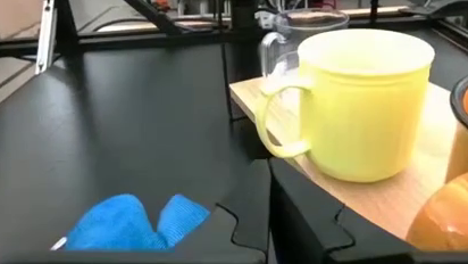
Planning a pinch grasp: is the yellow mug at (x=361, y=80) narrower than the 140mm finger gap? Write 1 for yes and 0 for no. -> 1
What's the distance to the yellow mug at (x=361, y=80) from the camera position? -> Roughly 20.2cm.
